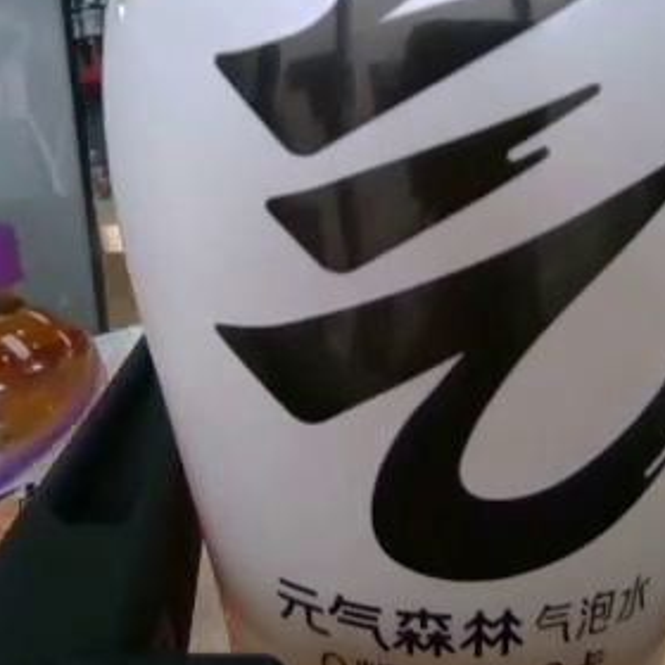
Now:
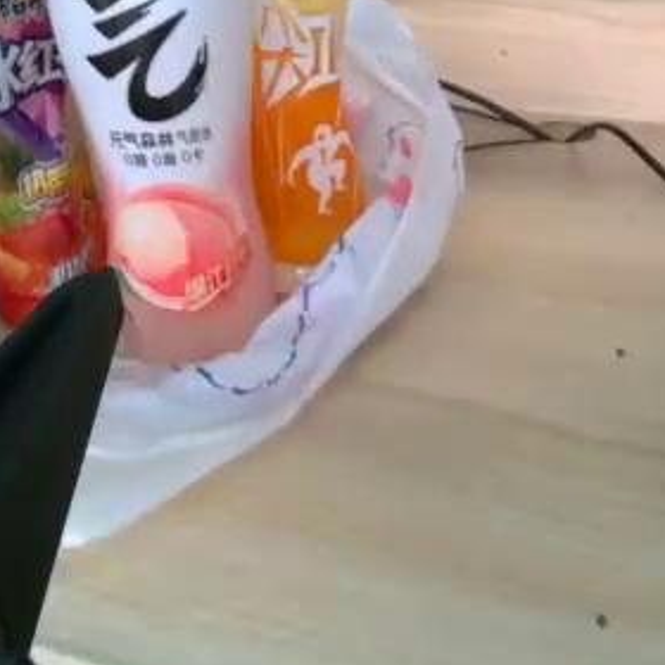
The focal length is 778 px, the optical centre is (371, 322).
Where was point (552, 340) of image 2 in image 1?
out of view
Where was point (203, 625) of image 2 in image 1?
out of view
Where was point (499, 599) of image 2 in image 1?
out of view
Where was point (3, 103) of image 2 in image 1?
hidden
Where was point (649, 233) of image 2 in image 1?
out of view
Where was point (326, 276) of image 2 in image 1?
out of view
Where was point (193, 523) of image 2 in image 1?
out of view
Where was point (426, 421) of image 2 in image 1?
out of view
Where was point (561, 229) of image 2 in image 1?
out of view
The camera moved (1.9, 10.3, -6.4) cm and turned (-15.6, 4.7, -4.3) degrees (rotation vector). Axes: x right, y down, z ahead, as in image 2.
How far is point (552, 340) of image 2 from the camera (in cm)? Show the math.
In image 1: out of view, so can't triangulate
Estimated depth ≈ 35.4 cm
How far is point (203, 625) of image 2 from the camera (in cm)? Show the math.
In image 1: out of view, so can't triangulate
Estimated depth ≈ 23.5 cm
